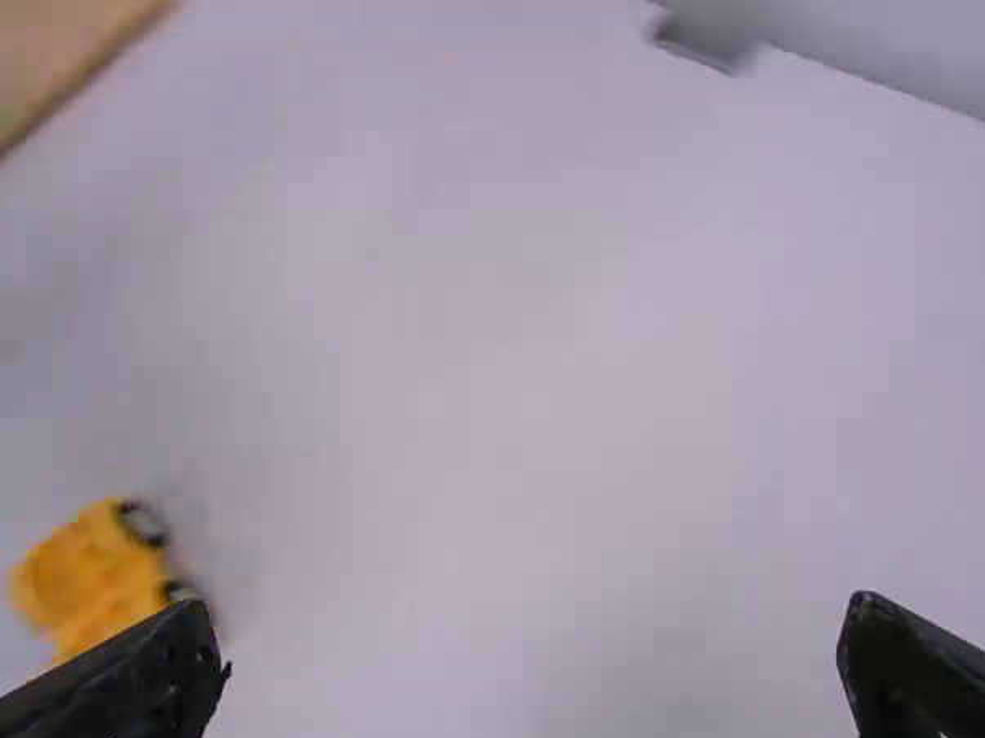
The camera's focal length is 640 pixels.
(1) Is the target, the car, left or right of where the fingers are?
A) left
B) right
Solution: A
(2) Tool tip moves 8 cm along its heading. Still short of the car afterwards?
A) No
B) Yes
Solution: B
